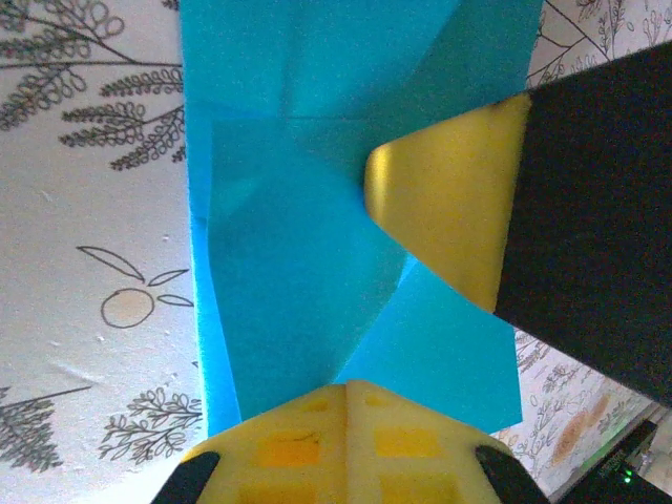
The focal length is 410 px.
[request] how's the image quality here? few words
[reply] grainy, bright at left, slightly soft
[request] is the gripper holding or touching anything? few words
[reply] nothing visible in its grip
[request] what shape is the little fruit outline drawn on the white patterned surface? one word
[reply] round
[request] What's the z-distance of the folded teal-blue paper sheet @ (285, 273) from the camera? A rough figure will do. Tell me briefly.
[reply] About 9 centimetres.
